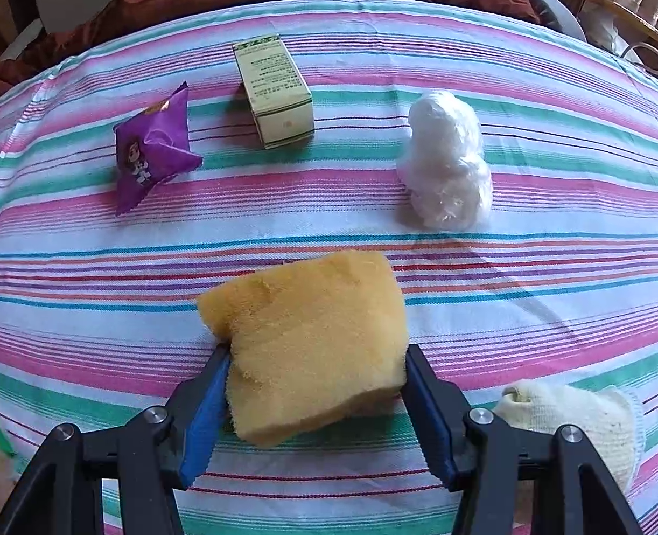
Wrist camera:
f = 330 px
Depth estimate for the point at (373, 90), please. Report lengths in cm.
=> 18.7 cm
depth from camera for the point at (533, 371)
Report lengths in cm.
=> 12.5 cm
Measure the point at (284, 518) to the point at (254, 386), straight line. Report lengths in cm.
=> 6.2 cm
How far is the point at (284, 518) from me, looking through this camera in cm?
=> 10.3 cm
which one closer to camera, the point at (161, 103) or the point at (254, 386)?
=> The point at (254, 386)
Checking: how far is the point at (533, 371) from the point at (373, 90) in cm?
=> 18.3 cm
Give me the depth of the point at (351, 220). Report lengths in cm.
=> 15.3 cm
